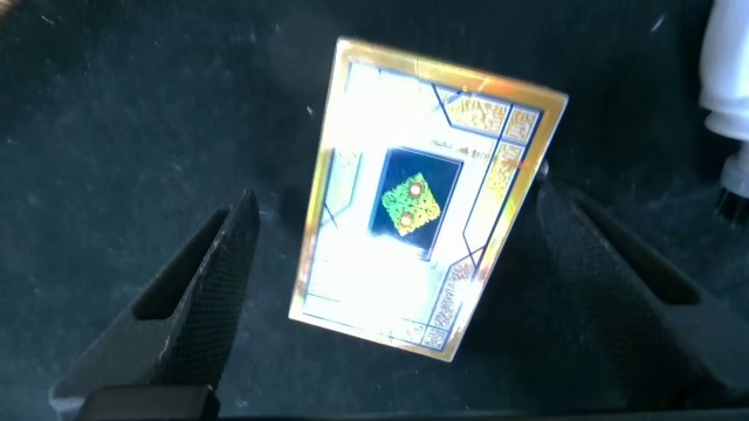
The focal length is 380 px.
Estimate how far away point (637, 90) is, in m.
0.108
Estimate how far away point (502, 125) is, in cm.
9.9
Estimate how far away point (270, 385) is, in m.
0.174
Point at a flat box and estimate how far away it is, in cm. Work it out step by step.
Position in the image: (424, 200)
Edge pixels: (313, 177), (509, 227)
Size in the image = √((509 − 313)² + (227 − 177)²) = 202 px
Physical size ≈ 5.9 cm
Distance from the camera = focal length × physical size / size in the image = 380 × 5.9 / 202 = 11.1 cm
